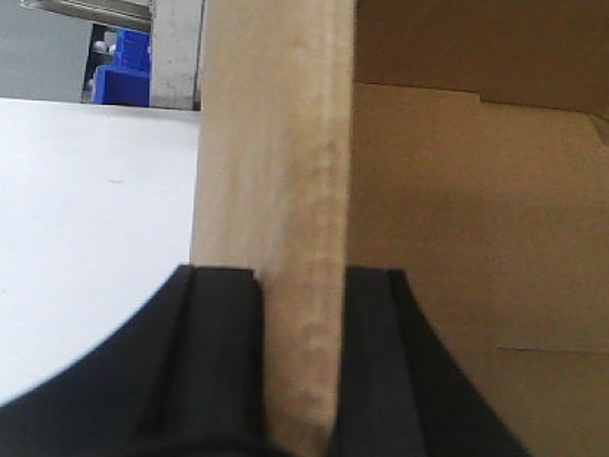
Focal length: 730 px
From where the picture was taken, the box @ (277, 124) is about 102 mm away.
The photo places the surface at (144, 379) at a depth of 81 mm.
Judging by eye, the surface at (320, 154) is 91 mm from the camera.
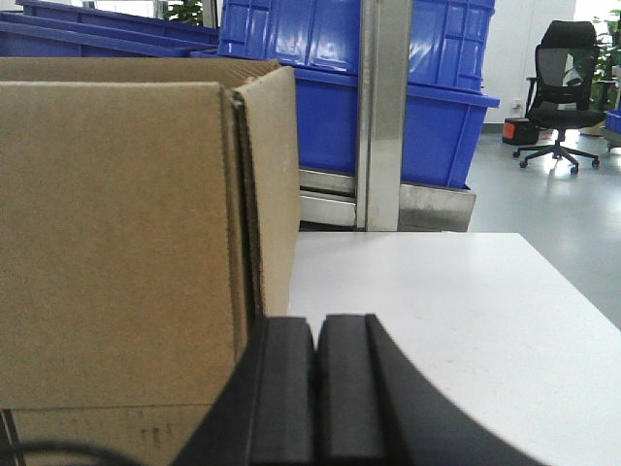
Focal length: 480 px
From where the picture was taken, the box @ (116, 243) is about 195 mm away.
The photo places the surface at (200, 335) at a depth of 211 mm.
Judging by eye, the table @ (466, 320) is 506 mm from the camera.
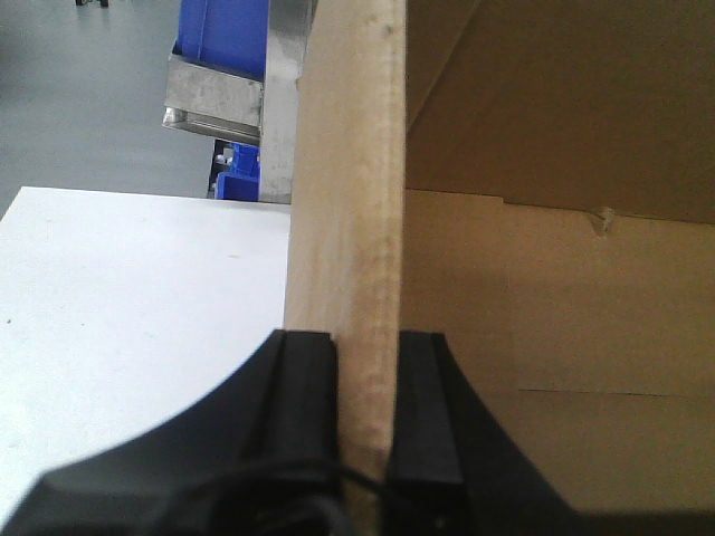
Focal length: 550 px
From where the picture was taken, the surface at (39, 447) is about 490 mm away.
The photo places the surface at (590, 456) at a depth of 331 mm.
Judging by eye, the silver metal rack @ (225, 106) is 742 mm from the camera.
